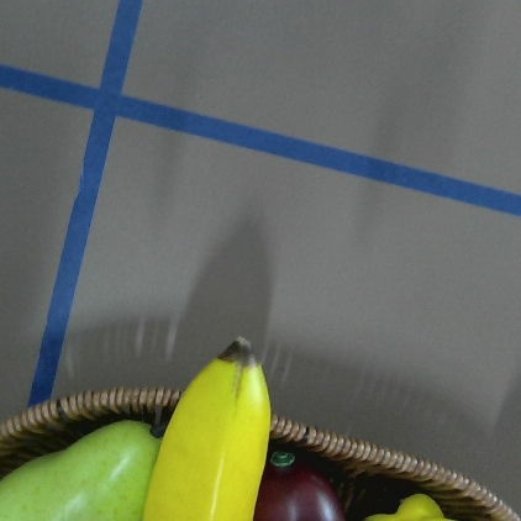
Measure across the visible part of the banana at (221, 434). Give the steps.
True size: about 3.7 cm
Endpoints: (168, 423), (267, 445)
Size in the image = sqrt((267 - 168)^2 + (445 - 423)^2) = 101 px
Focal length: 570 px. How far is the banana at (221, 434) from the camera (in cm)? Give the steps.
Depth = focal length * true size / size in the image = 570 * 3.7 / 101 = 20.9 cm
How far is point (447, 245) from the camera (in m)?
0.278
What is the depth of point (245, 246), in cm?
27.4
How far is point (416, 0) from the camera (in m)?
0.261
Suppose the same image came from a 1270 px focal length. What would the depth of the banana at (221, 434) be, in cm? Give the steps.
Depth = focal length * true size / size in the image = 1270 * 3.7 / 101 = 46.5 cm
